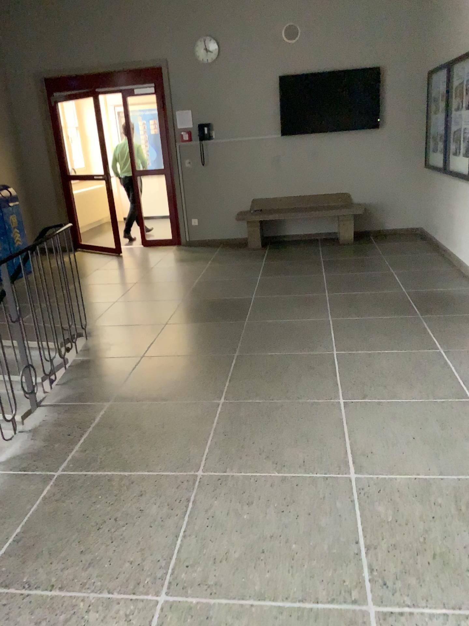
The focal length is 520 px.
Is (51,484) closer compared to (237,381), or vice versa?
(51,484)

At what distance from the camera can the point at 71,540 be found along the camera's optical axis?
2.03 m

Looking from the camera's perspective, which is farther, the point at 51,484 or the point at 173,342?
the point at 173,342

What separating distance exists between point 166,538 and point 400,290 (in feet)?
11.3

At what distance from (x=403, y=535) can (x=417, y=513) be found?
142 millimetres

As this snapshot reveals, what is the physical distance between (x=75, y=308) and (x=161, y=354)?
2.37 feet

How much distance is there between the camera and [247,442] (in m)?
2.59

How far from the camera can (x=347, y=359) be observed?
3.43m

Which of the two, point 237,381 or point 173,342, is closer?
point 237,381

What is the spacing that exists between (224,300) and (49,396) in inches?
77.9

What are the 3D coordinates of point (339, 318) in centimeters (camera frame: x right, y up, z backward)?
(86, -10, -420)

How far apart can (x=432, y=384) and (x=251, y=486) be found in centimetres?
137

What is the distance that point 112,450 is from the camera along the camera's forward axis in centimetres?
262

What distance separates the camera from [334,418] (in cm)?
274

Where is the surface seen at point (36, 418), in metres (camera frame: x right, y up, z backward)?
(-1.14, -0.65, -2.99)

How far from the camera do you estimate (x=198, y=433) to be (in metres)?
2.72

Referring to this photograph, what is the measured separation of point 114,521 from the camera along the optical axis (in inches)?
83.5

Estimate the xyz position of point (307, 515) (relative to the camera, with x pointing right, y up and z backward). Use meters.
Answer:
(0.29, -0.83, -2.06)

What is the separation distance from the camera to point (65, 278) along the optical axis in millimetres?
3857

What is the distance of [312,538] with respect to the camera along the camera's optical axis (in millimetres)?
1940

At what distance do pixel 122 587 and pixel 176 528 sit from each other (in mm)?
314

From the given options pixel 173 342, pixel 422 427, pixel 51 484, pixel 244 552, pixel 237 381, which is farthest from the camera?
pixel 173 342

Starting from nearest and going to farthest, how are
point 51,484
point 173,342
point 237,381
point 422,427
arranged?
point 51,484, point 422,427, point 237,381, point 173,342
